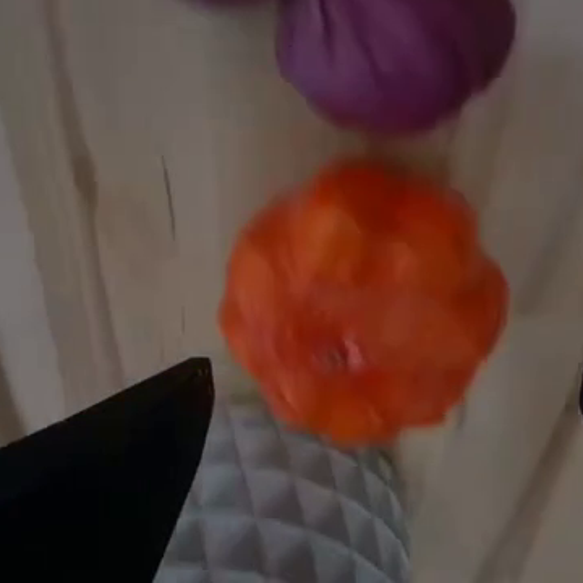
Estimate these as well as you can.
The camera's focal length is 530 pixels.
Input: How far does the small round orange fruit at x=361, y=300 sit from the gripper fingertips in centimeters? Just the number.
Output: 2.4
